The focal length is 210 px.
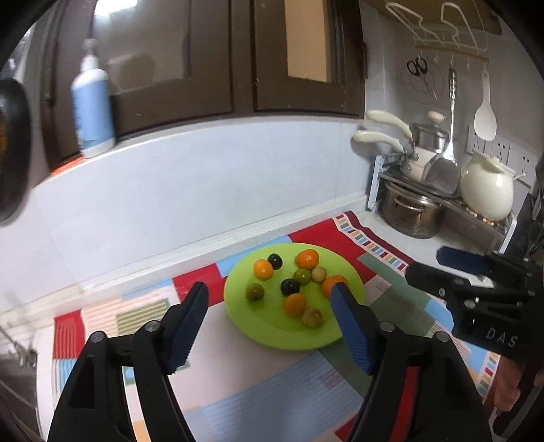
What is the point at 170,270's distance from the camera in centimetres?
33.0

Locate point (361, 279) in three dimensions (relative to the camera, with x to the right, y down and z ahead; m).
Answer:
(0.166, 0.089, 0.344)

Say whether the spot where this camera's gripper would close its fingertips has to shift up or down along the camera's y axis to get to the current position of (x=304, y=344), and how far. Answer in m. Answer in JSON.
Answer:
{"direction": "down", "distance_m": 0.109}

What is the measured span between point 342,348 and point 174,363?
247 millimetres

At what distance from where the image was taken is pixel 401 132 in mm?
377

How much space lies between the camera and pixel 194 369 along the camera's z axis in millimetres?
215

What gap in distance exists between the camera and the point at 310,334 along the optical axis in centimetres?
25.0

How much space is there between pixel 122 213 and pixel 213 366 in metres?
0.25

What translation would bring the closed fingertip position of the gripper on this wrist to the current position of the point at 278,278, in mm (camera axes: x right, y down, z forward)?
(17, 47, 220)

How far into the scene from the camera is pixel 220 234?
373 millimetres

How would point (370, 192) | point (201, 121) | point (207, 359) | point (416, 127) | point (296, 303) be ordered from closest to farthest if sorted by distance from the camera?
point (207, 359), point (296, 303), point (201, 121), point (416, 127), point (370, 192)

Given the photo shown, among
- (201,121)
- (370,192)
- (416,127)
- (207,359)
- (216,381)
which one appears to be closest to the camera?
(216,381)

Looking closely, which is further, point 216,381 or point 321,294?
point 321,294

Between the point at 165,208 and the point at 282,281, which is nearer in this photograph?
the point at 165,208

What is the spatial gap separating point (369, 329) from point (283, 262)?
0.31 metres

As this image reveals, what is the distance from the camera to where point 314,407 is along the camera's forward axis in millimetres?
172

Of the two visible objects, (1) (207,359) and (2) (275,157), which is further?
(2) (275,157)

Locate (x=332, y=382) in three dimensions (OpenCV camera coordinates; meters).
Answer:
(0.077, 0.186, 0.198)

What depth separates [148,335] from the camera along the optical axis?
0.07 meters

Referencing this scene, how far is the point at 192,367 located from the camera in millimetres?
218

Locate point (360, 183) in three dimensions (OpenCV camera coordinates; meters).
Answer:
(0.249, -0.129, 0.523)

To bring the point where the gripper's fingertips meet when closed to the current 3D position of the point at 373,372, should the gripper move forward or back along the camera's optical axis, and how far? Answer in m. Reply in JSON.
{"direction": "back", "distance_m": 0.073}

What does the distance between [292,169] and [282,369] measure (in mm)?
337

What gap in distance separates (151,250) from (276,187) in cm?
25.4

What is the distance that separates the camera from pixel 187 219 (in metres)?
0.33

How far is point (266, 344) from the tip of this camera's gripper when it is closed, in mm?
150

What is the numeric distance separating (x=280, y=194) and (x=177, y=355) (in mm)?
361
